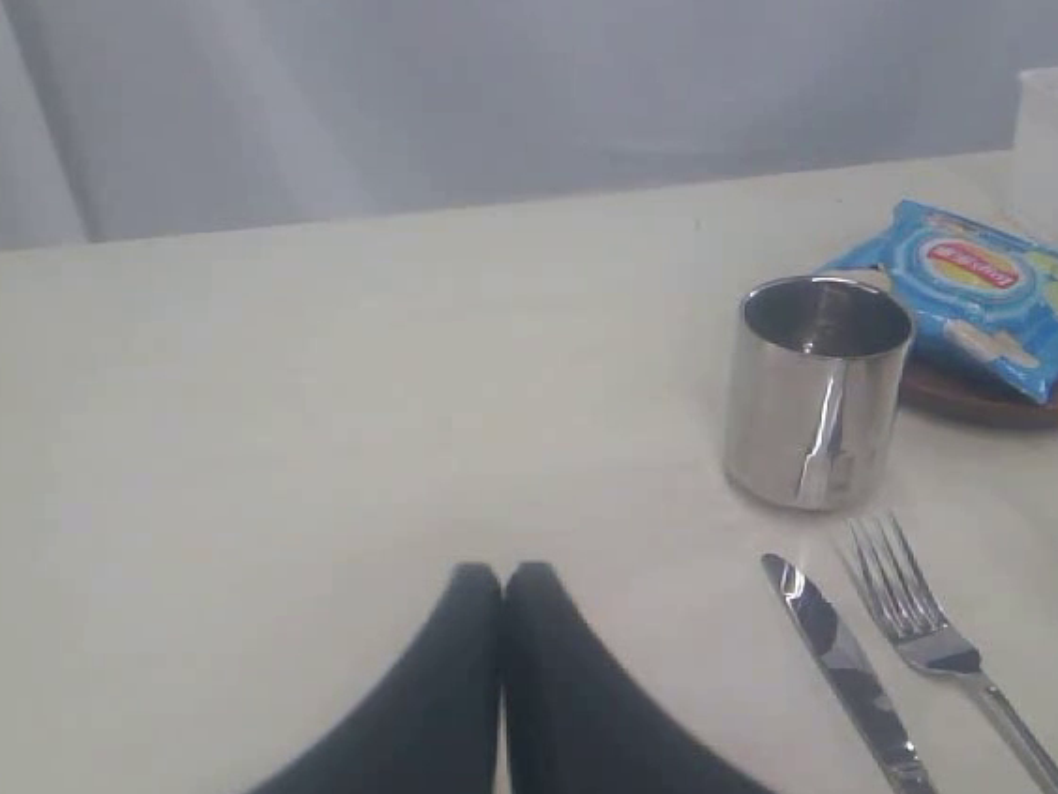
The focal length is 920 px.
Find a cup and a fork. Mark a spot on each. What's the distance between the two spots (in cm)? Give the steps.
Cup: at (818, 410), depth ≈ 35.4 cm
Fork: at (890, 579), depth ≈ 35.3 cm
Difference across the image ≈ 6.9 cm
Depth difference = 35.4 − 35.3 = 0.1 cm
Straight-line distance = √(difference across the image² + depth difference²) = √(6.9² + 0.1²) = 6.9 cm
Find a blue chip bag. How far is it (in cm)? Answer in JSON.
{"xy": [1010, 310], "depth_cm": 45.4}
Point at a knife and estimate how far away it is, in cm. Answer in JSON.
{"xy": [826, 635], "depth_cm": 33.3}
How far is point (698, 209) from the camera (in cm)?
65.7
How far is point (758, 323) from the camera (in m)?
0.39
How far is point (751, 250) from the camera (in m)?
0.60
